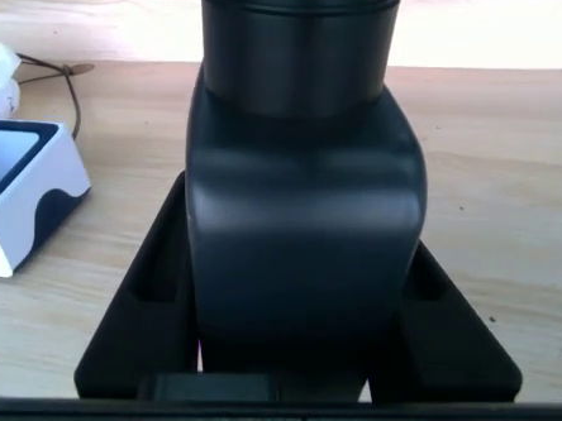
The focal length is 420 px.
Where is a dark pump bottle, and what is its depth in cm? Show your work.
Pixel: (305, 166)
Opposite edges: (186, 168), (424, 168)
Span in pixels = 424 - 186 = 238 px
Actual span ≈ 3.7 cm
Depth = focal length * actual span / span in pixels = 420 * 3.7 / 238 = 6.5 cm
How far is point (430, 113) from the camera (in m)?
0.435
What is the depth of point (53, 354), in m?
0.246
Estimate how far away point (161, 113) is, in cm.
49.0
